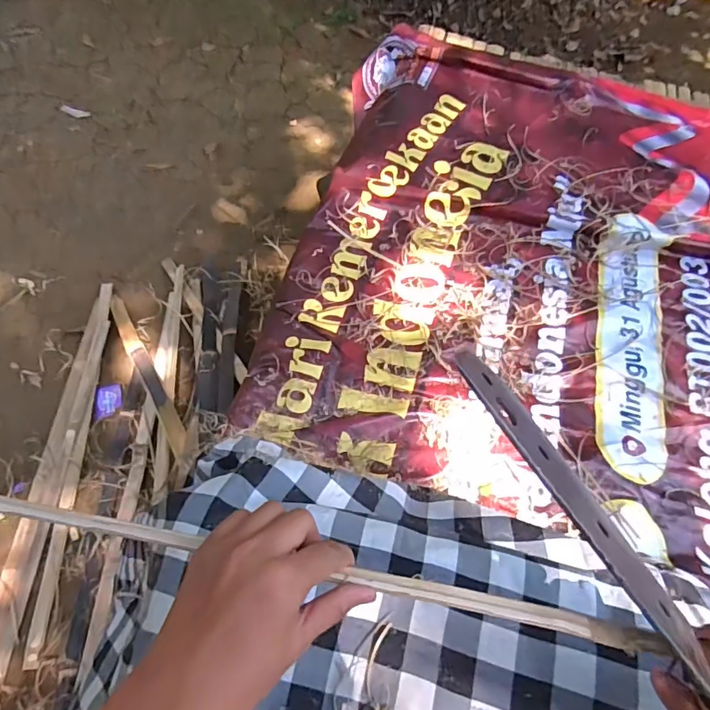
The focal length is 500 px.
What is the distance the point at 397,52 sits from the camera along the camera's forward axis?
1.123 metres

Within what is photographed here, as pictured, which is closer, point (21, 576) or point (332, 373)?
point (332, 373)

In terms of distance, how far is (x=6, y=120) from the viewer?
5.426ft

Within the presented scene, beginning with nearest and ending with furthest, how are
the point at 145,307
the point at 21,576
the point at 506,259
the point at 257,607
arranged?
the point at 257,607 → the point at 506,259 → the point at 21,576 → the point at 145,307

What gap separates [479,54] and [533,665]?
3.854 ft

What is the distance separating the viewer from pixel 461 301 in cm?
80.0

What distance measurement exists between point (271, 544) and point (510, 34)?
2551 mm

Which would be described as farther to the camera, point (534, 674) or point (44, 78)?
point (44, 78)

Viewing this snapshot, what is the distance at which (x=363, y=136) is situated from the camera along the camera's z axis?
3.401ft

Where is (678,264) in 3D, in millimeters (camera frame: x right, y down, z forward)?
(573, -160, 880)

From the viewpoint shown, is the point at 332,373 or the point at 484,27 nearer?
the point at 332,373

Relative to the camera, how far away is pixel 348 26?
210.7cm

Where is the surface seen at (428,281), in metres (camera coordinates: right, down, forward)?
(0.125, -0.124, 0.841)

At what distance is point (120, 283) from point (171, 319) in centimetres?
24.9

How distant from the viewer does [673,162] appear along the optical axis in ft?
3.359

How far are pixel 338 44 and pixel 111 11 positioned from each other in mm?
959

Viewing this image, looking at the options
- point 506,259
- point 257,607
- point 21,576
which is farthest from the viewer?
point 21,576

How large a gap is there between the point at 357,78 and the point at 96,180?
901 millimetres

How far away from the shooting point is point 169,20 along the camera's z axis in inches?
80.36

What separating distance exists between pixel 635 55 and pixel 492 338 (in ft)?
6.914

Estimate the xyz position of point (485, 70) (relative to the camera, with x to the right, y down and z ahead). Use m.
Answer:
(0.289, -0.629, 1.098)

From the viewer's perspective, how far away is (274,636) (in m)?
0.257

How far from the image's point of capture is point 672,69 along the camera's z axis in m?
2.099
